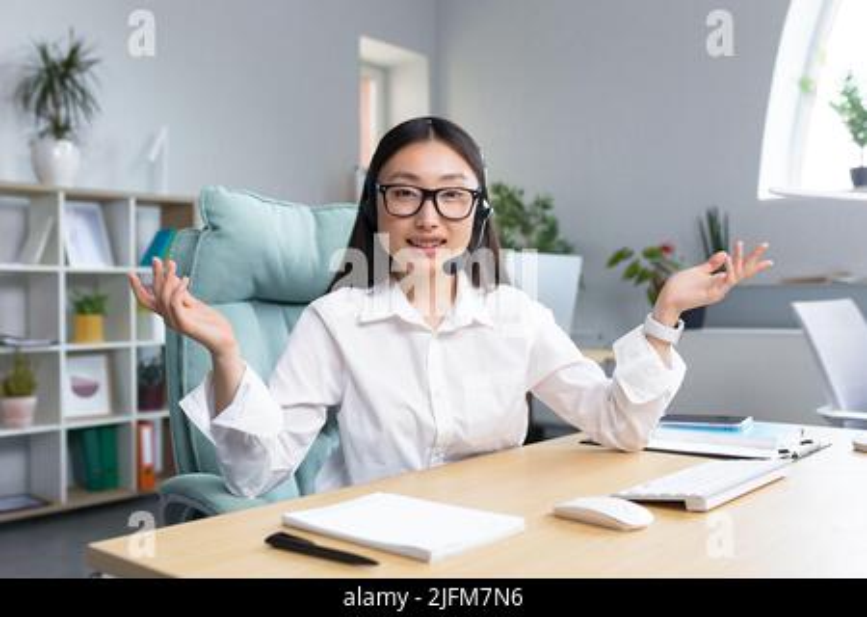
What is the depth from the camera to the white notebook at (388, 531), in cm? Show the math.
Edges: (283, 516), (524, 528)
Actual span across the line of sight ≈ 25.7 cm
Span in pixels = √((524 − 283)² + (528 − 516)²) = 241 px
Focal length ≈ 860 px
Distance = focal length × actual span / span in pixels = 860 × 25.7 / 241 = 91.7 cm
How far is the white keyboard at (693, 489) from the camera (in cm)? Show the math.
Edges: (618, 495), (789, 462)
Actual span across the line of sight ≈ 22.3 cm
Span in pixels = √((789 − 618)² + (495 − 462)²) = 174 px
Distance = focal length × actual span / span in pixels = 860 × 22.3 / 174 = 110.2 cm
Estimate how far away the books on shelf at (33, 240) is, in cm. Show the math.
Edges: (48, 216), (31, 264)
Actual span across the line of sight ≈ 21.0 cm
Span in pixels = √((48 − 31)² + (264 − 216)²) = 51 px
Distance = focal length × actual span / span in pixels = 860 × 21.0 / 51 = 354.1 cm
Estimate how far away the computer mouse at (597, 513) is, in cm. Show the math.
Edges: (557, 504), (650, 524)
Actual span across the line of sight ≈ 10.6 cm
Span in pixels = √((650 − 557)² + (524 − 504)²) = 95 px
Distance = focal length × actual span / span in pixels = 860 × 10.6 / 95 = 96.0 cm
